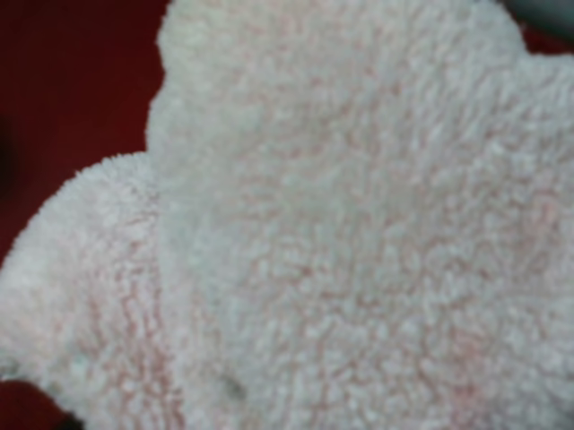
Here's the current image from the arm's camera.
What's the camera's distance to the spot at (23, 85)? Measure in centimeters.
23.9 cm.
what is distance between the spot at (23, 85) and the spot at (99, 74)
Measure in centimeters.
3.4 cm.
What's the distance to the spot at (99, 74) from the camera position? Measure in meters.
0.237 m.
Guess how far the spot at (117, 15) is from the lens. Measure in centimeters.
24.2 cm.
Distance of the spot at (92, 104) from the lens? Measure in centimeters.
23.5 cm.
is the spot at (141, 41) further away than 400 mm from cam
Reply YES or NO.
NO.
